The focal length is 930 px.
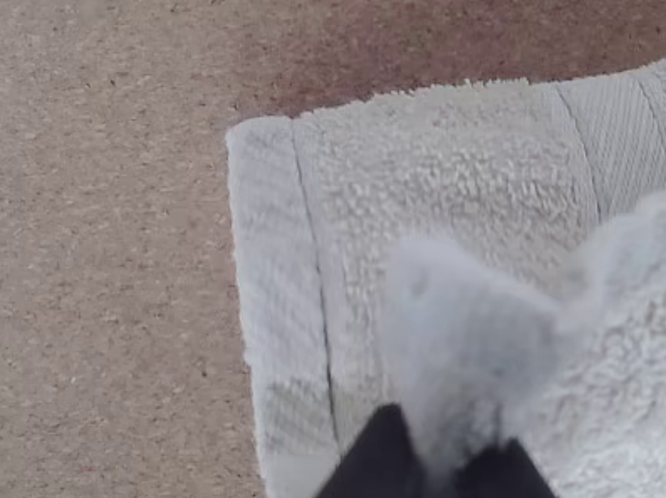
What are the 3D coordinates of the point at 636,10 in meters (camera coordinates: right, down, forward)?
(0.068, -0.055, 0.197)

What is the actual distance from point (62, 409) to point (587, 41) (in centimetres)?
14.7

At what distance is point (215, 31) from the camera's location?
0.200 meters

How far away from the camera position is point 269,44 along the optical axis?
19.9 centimetres

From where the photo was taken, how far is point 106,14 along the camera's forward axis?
0.658 ft

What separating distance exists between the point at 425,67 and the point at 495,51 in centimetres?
1.6

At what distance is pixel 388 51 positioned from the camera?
0.652ft

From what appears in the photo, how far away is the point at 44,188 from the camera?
0.202 m

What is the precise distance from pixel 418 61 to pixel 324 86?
0.070 ft

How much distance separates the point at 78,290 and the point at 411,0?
0.099 metres

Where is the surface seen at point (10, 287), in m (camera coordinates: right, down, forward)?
(-0.076, 0.009, 0.203)

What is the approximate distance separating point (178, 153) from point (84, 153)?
0.074ft

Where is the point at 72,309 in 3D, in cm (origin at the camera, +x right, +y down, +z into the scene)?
(-6.0, 1.4, 20.3)

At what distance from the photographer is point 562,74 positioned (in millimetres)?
198

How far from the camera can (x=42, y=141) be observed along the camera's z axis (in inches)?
7.95

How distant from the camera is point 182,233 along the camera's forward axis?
0.661 ft

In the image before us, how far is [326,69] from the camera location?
0.199 metres
